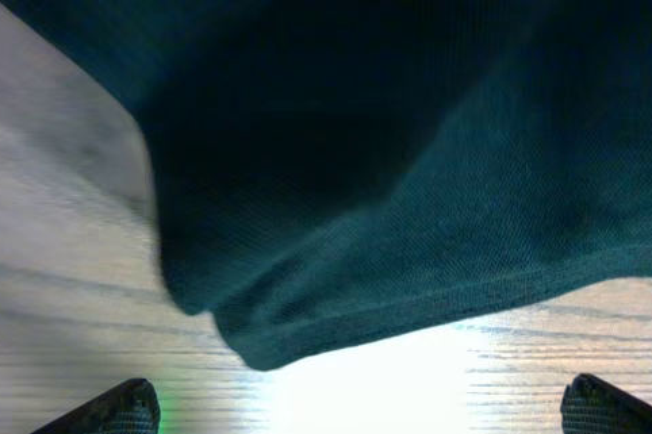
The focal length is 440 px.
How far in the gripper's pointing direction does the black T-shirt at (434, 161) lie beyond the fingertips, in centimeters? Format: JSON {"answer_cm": 3}
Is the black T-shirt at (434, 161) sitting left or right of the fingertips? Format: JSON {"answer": "right"}
